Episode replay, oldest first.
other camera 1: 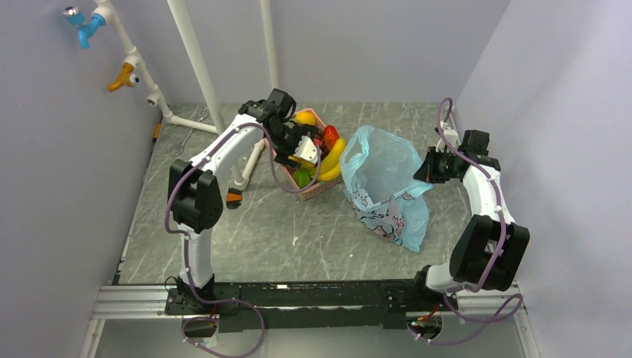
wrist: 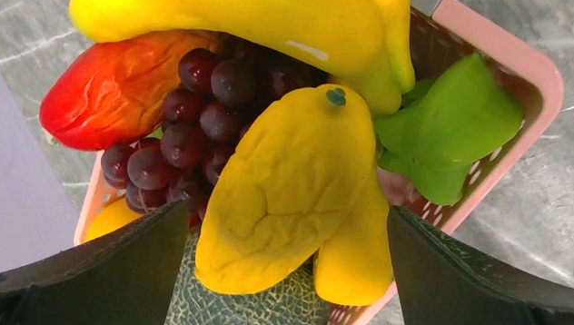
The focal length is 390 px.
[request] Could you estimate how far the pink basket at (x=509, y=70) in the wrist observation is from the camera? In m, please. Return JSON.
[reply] {"estimate_m": 0.157}
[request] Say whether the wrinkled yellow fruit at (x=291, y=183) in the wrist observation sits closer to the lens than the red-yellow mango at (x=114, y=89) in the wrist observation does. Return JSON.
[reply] {"estimate": true}
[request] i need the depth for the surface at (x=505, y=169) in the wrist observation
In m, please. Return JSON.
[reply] {"estimate_m": 0.166}
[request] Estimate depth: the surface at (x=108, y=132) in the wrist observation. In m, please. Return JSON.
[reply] {"estimate_m": 0.209}
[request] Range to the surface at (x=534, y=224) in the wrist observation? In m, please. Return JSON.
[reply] {"estimate_m": 0.241}
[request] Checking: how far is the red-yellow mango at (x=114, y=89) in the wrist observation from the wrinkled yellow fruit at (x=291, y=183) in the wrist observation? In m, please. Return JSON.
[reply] {"estimate_m": 0.120}
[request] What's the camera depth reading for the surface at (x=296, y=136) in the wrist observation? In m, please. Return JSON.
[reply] {"estimate_m": 0.128}
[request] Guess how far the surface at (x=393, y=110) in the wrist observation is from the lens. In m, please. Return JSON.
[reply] {"estimate_m": 0.165}
